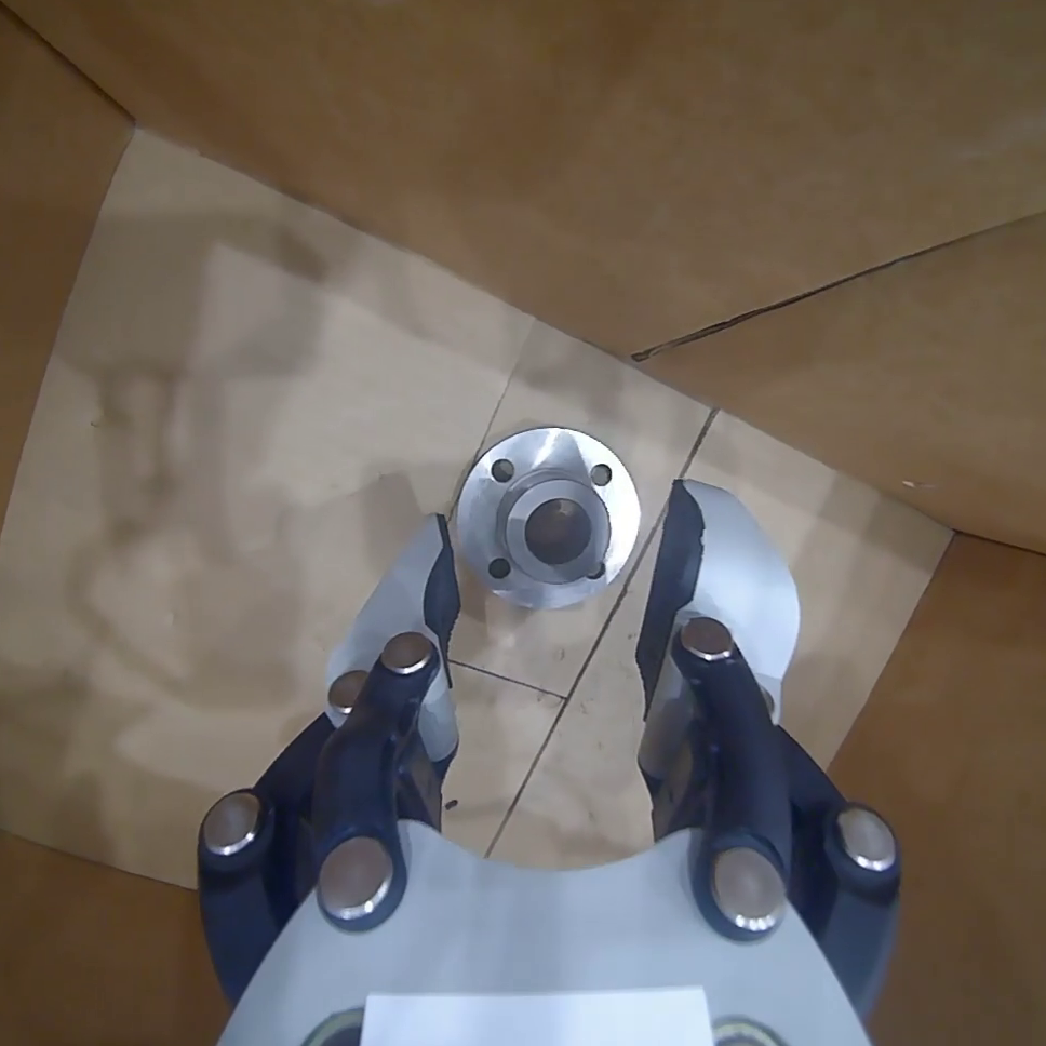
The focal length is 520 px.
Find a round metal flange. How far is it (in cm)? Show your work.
Location: (552, 532)
Endpoints: (547, 428), (547, 607)
Apparent size = 607 - 428 = 179 px
Actual size ~ 5.5 cm
Depth = focal length * actual size / apparent size = 520 * 5.5 / 179 = 16.0 cm
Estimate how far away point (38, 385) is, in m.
0.131
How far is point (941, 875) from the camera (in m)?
0.151
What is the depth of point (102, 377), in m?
0.134
